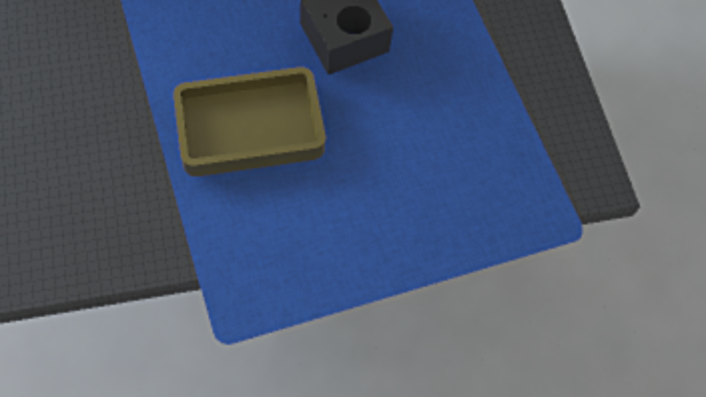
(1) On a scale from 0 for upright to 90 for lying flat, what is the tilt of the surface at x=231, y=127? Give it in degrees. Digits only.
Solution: 90
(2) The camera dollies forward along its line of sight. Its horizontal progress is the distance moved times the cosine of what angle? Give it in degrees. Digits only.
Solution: 65
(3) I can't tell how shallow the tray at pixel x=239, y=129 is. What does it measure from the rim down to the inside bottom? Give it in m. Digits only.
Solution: 0.021
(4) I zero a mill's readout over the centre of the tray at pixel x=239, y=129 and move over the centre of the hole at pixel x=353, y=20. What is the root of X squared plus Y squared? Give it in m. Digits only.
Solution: 0.168
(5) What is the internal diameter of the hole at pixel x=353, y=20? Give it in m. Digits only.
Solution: 0.041
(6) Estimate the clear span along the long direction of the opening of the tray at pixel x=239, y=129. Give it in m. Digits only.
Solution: 0.147
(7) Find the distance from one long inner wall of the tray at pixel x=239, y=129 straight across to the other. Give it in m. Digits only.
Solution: 0.092
